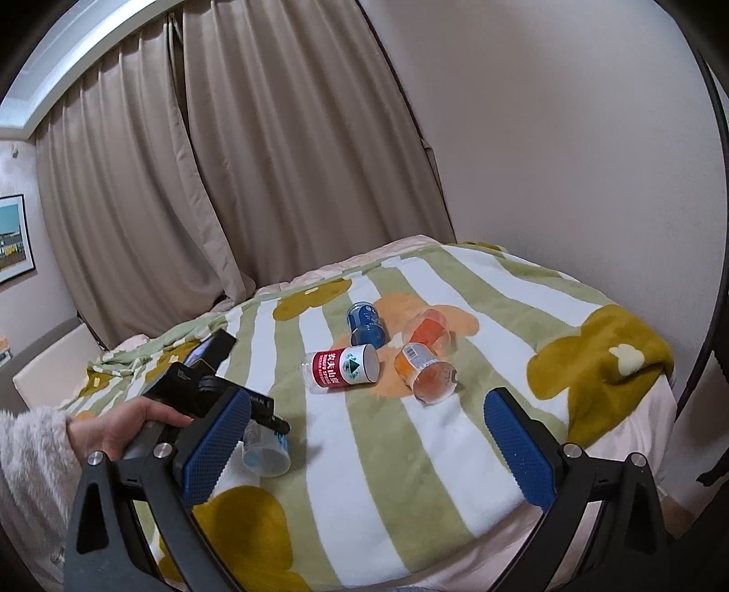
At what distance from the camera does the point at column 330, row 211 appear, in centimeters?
About 118 cm.
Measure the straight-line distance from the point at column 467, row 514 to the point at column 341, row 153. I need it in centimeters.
About 125 cm.
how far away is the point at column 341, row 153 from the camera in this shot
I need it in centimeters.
About 108 cm.
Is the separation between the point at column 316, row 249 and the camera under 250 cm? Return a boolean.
True
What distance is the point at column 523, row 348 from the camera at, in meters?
About 0.35 m.
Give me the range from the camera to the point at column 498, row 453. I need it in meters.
About 0.24 m.
